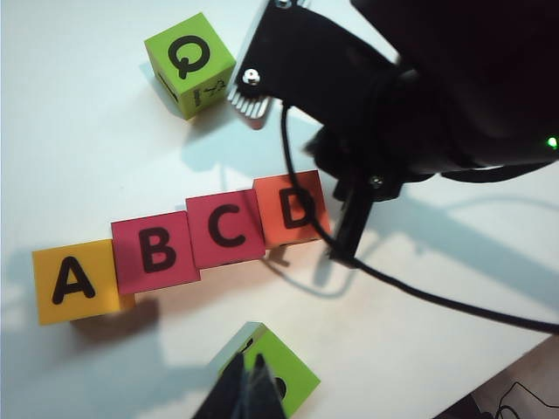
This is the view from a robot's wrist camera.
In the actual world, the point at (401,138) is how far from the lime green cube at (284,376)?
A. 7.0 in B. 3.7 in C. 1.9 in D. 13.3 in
A. 7.0 in
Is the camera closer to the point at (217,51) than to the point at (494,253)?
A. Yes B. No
A. Yes
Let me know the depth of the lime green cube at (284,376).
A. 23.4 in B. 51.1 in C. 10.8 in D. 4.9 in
C. 10.8 in
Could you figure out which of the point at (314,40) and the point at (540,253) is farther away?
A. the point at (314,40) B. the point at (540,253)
B. the point at (540,253)
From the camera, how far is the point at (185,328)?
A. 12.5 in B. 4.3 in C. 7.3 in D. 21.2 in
A. 12.5 in
